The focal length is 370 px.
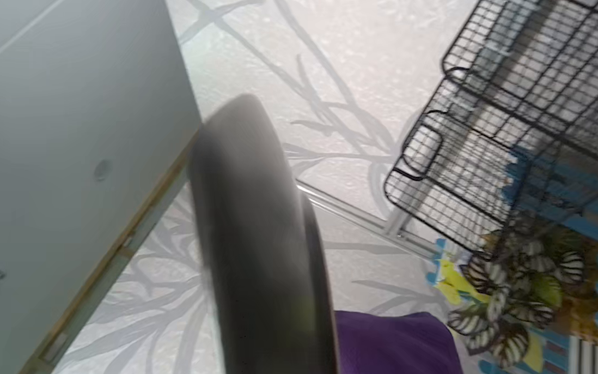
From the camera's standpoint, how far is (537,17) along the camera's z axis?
397 mm

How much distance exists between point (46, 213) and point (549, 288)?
225.5 centimetres

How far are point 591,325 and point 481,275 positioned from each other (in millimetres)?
197

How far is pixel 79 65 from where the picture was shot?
1.848 m

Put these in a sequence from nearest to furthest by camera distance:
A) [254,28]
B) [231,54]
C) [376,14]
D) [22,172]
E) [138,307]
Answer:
[376,14], [254,28], [231,54], [138,307], [22,172]

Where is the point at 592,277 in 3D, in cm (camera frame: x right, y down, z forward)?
(36.7, 10.6, 44.2)

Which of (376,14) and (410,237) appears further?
(410,237)

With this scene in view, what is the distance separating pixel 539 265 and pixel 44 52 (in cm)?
198.5

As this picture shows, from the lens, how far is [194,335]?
84.2 centimetres

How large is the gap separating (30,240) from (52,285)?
1.282ft

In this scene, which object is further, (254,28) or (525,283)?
(254,28)

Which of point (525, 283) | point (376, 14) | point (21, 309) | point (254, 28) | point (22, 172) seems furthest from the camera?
point (21, 309)

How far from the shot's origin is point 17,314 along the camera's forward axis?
206.8 cm

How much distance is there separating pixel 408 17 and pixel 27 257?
2.246 metres

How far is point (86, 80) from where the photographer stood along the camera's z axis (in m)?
1.919

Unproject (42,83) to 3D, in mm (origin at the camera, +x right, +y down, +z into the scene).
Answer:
(-1155, -436, 1710)

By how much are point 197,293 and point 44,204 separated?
1.530 meters

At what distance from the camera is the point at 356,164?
80.2cm

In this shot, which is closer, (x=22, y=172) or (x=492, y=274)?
(x=492, y=274)

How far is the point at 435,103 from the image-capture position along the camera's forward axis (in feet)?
1.812

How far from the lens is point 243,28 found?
65.4 cm

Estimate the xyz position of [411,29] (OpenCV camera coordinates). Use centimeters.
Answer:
(15.8, -20.4, 50.8)

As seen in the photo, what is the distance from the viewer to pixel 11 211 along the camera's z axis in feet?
5.924
